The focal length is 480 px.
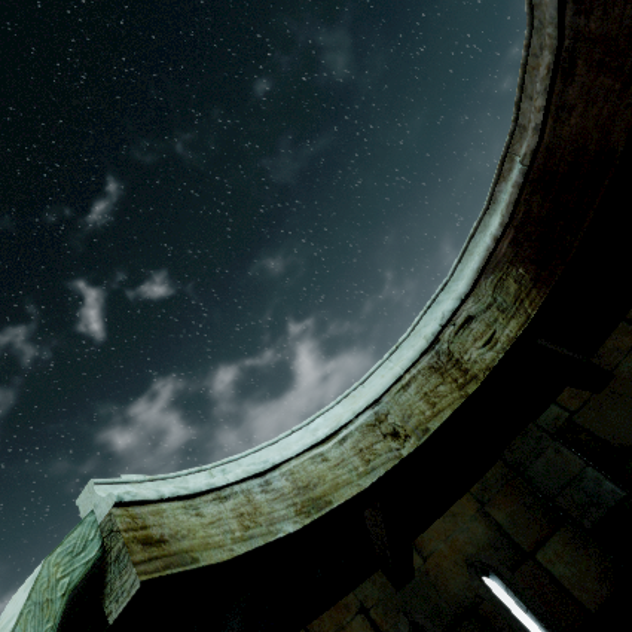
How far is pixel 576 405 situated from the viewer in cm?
518

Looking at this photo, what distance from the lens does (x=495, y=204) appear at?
312 cm

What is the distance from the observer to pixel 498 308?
3044 millimetres

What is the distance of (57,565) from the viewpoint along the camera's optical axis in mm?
1926

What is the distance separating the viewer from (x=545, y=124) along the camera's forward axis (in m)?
2.66

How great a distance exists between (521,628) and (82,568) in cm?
423

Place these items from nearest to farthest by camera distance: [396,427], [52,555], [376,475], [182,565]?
[52,555] < [182,565] < [376,475] < [396,427]

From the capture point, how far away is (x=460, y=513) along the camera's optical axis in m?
5.22

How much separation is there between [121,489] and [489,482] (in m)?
4.18

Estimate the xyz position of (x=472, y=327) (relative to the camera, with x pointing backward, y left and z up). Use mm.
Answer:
(-3114, -970, -88)

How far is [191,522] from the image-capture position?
2.40 metres

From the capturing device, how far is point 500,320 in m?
3.02

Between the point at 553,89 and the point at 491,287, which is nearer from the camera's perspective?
the point at 553,89

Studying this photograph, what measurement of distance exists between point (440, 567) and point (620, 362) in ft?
9.08

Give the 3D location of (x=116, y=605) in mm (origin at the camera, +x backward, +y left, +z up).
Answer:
(-1977, 889, -1291)

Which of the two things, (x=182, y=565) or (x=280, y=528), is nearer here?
(x=182, y=565)

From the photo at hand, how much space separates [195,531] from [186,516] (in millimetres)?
99

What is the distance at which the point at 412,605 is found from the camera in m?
4.76

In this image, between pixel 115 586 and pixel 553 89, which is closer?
pixel 115 586

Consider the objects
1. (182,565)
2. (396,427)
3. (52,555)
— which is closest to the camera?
(52,555)

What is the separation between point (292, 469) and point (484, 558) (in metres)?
3.10

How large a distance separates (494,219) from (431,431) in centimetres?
138

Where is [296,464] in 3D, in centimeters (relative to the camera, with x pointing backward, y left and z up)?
(-294, 13, -94)
